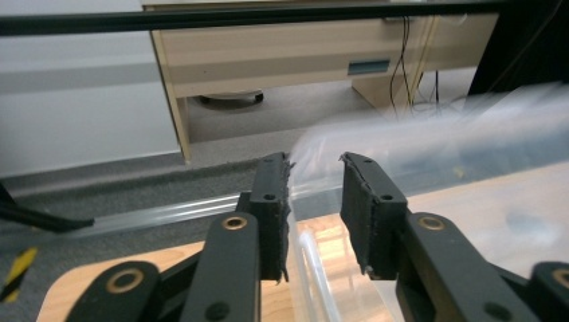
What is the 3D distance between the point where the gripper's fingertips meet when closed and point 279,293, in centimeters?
21.7

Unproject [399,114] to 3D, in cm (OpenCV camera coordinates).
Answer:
(62.1, -25.0, 158.7)

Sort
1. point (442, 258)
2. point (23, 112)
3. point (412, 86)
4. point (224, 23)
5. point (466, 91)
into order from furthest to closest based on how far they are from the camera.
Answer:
point (466, 91)
point (412, 86)
point (23, 112)
point (224, 23)
point (442, 258)

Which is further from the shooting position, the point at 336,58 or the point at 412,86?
the point at 412,86

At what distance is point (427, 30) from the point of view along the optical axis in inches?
51.64

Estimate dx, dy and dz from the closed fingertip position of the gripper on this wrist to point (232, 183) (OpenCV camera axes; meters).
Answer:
(-0.240, 0.092, 1.169)

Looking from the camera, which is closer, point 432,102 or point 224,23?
point 224,23

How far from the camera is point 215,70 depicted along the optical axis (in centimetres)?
117.6

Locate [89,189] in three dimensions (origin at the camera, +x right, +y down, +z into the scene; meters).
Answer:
(-0.833, 0.124, 1.228)

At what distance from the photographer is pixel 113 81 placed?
106.5cm

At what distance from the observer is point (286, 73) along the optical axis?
127.1 centimetres

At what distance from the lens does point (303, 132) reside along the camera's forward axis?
5.224 feet

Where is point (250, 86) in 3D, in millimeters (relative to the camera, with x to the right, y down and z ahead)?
(-151, -320, 1260)

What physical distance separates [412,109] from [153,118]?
130.5cm

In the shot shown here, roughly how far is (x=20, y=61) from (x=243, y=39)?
74.5 cm

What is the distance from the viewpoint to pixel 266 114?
1722mm

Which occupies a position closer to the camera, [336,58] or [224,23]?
[224,23]

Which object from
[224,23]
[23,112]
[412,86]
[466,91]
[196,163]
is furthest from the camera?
[466,91]

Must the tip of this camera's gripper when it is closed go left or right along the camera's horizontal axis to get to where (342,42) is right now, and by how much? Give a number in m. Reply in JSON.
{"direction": "right", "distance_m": 0.239}

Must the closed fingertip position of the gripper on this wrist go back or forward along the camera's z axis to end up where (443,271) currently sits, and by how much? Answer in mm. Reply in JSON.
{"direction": "back", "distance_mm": 56}

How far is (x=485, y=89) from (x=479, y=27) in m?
0.370

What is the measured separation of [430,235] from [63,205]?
143.5cm

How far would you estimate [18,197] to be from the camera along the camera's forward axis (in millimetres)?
1184

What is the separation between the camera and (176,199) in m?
1.205

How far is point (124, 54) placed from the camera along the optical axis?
3.359ft

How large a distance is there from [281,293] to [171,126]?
110.0 cm

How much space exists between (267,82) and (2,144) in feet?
3.440
